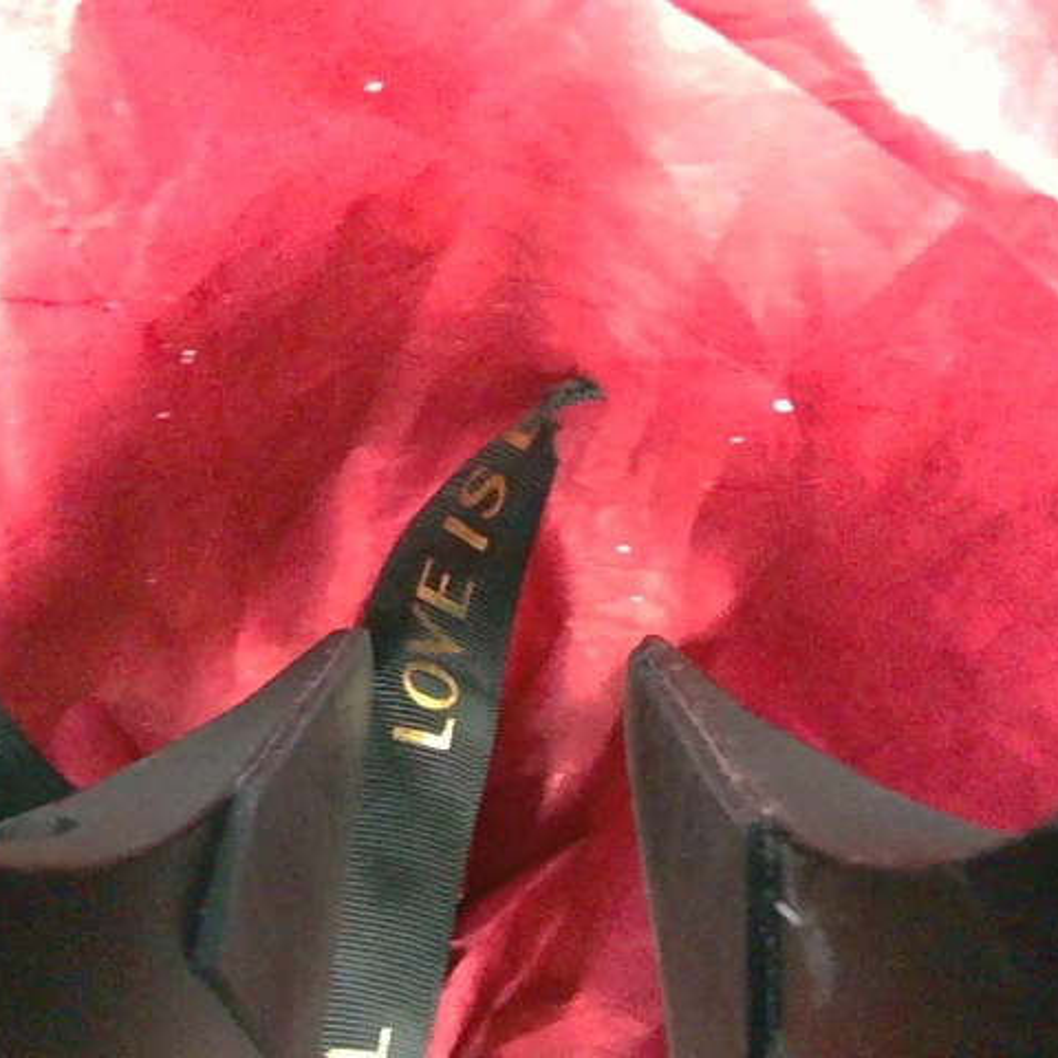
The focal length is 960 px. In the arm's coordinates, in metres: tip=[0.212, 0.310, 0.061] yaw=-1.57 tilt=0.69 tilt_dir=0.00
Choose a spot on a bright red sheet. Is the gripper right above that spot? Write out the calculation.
Bright red sheet: at (142, 265)
Spot straight below the gripper: (492, 654)
Offset right in the picture ≈ -0.039 m
Offset up in the picture ≈ 0.056 m
Picture right, in the arm's axes = (cos(yaw), sin(yaw)) = (cos(-1.57), sin(-1.57)) = (0.001, -1.000)
Picture up, in the arm's axes = (-sin(yaw), cos(yaw)) = (1.000, 0.001)
Move = offset right × picture right + offset up × picture up = -0.039 × (0.001, -1.000) + 0.056 × (1.000, 0.001) = (0.056, 0.039) m
Target = tip + move = (0.212, 0.310) + (0.056, 0.039) = (0.268, 0.349) m
Length of the move = √(0.056² + 0.039²) = 0.068 m
Lined up (within 0.02 m)? 0.068 ≥ 0.02, so no
